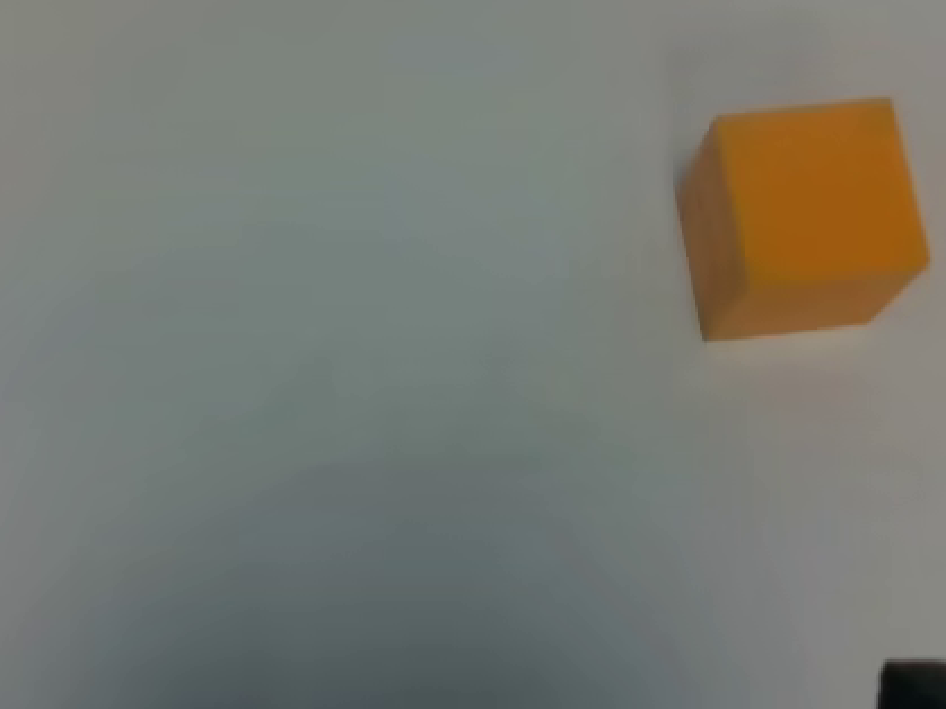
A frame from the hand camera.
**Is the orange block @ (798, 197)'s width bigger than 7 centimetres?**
nope

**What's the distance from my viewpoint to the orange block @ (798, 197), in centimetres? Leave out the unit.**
30.0

